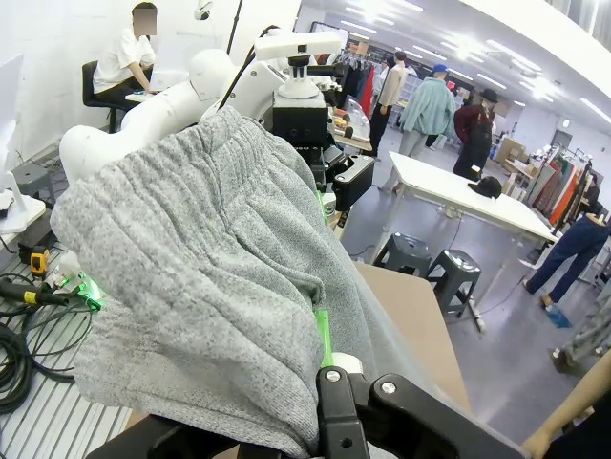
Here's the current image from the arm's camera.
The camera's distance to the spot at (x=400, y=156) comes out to 2.20 m.
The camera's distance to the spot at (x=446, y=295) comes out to 2.18 m.
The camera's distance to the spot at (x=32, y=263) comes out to 0.68 m.
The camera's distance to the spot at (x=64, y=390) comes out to 0.51 m.
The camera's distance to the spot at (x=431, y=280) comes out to 2.50 m.
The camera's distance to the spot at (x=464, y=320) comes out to 2.34 m.
